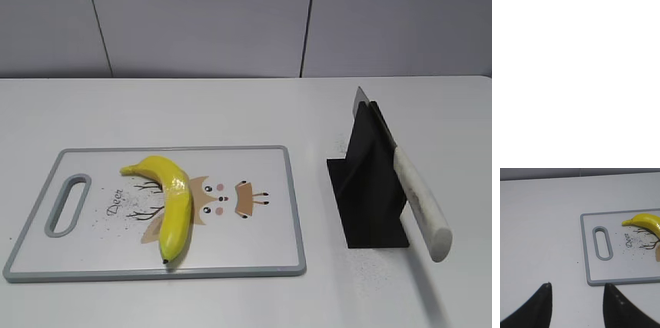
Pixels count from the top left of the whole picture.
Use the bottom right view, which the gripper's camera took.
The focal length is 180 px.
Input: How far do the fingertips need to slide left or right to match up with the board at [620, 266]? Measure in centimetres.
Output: About 9.9 centimetres to the right, I think.
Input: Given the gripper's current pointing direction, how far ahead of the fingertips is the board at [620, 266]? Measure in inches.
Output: 10.1 inches or so.
